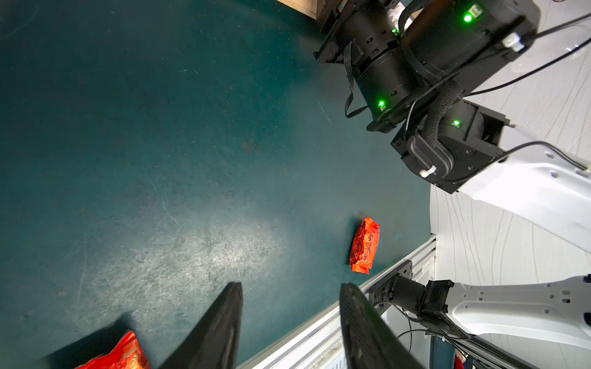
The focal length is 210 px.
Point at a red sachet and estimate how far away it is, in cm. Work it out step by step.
Location: (366, 240)
Opposite edges: (352, 242), (376, 248)
Apparent size = √((376 - 352)² + (248 - 242)²) = 25 px
Physical size ≈ 4.7 cm
Depth = focal length · physical size / apparent size = 210 · 4.7 / 25 = 39.5 cm
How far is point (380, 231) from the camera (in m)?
0.46
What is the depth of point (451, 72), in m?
0.16
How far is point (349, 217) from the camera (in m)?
0.38
